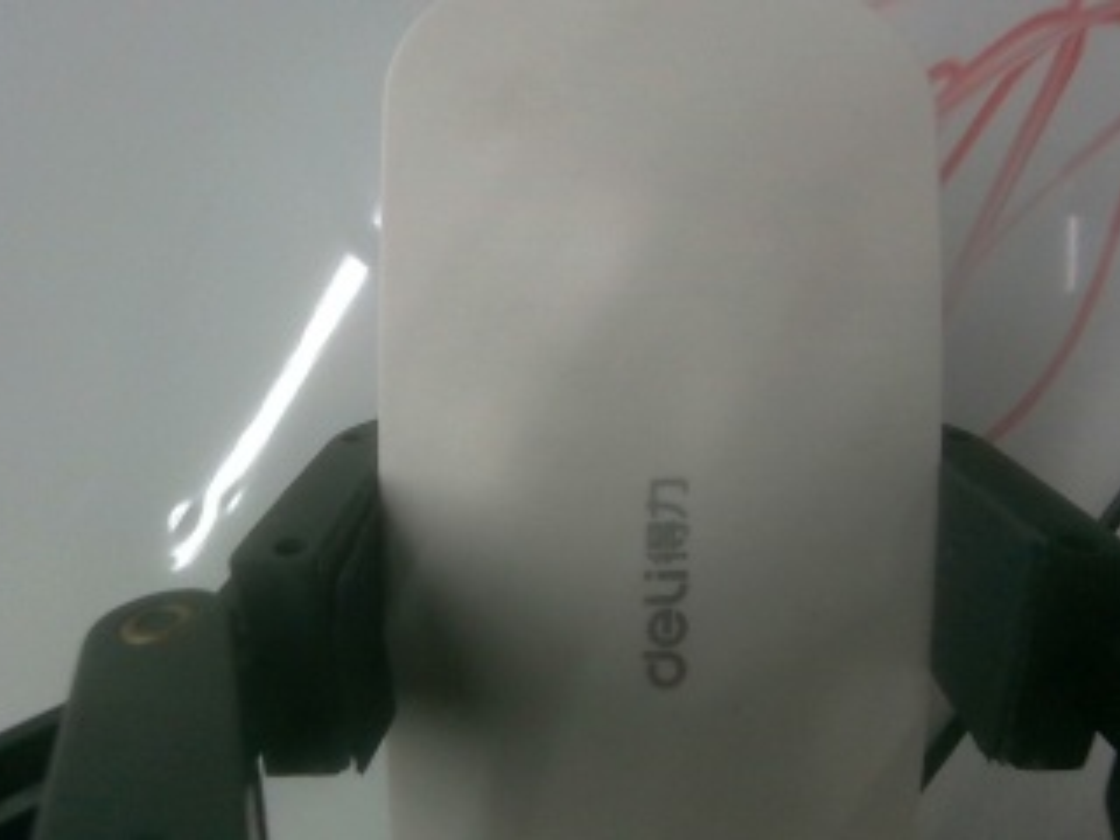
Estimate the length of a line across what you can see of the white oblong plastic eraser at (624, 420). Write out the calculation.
Physical size ≈ 6.0 cm
Edges: (379, 420), (939, 420)
Size in the image = 939 - 379 = 560 px
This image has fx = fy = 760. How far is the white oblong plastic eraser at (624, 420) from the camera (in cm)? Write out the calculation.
Distance = focal length * physical size / size in the image = 760 * 6.0 / 560 = 8.1 cm
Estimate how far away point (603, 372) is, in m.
0.081
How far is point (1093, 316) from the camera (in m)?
0.112
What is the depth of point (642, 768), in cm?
8.3
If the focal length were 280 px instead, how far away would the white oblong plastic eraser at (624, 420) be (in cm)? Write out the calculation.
Distance = focal length * physical size / size in the image = 280 * 6.0 / 560 = 3.0 cm
